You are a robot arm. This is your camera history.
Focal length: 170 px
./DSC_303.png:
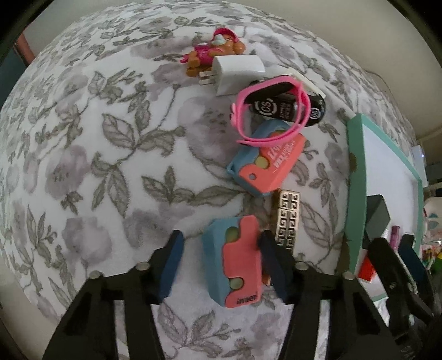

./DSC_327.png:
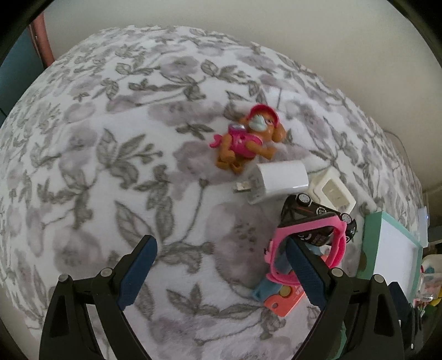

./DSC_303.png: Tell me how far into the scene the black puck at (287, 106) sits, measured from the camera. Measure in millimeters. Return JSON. {"value_mm": 120}
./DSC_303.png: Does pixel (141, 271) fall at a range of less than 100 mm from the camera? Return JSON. {"value": true}
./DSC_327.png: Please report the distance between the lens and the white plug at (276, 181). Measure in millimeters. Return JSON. {"value_mm": 119}
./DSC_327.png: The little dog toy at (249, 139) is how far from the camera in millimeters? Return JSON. {"value_mm": 146}
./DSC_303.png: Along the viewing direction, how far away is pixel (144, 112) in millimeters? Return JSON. {"value_mm": 141}
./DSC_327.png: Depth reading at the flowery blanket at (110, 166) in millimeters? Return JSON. {"value_mm": 143}
